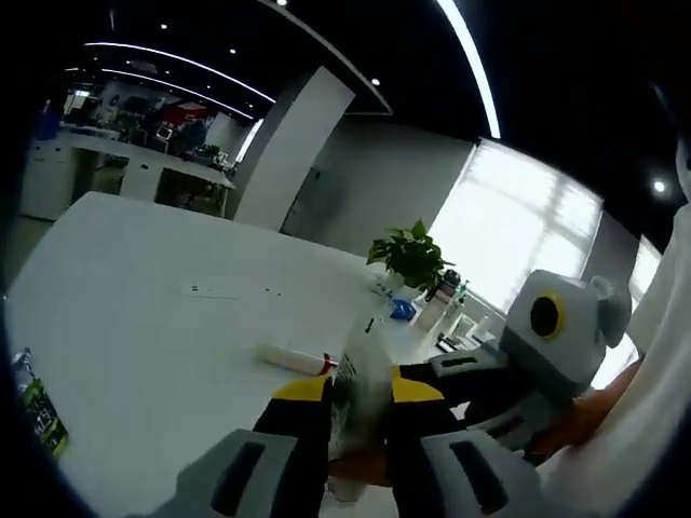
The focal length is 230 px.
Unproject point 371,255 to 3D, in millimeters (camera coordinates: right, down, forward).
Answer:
(82, -90, 1127)

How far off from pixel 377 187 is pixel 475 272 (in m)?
1.62

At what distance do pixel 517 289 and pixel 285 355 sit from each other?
7.593 feet

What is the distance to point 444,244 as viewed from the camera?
2362 millimetres

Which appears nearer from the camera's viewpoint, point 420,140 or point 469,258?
point 469,258

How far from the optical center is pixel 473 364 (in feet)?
0.42

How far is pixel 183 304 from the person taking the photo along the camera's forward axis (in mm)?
332

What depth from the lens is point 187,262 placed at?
0.45 meters

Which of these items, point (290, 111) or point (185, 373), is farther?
point (290, 111)

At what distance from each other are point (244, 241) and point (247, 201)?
1.90 meters

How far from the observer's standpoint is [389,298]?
87.1 centimetres

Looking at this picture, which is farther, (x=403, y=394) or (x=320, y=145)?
(x=320, y=145)

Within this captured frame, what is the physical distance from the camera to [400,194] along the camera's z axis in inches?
104.17

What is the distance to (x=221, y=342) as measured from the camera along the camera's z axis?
12.61 inches

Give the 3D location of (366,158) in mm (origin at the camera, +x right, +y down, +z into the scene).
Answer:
(158, -1644, 2958)

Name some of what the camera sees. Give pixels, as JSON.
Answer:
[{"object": "white counter", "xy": [140, 313]}]

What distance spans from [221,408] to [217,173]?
9.402 ft

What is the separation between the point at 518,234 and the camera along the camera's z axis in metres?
1.90
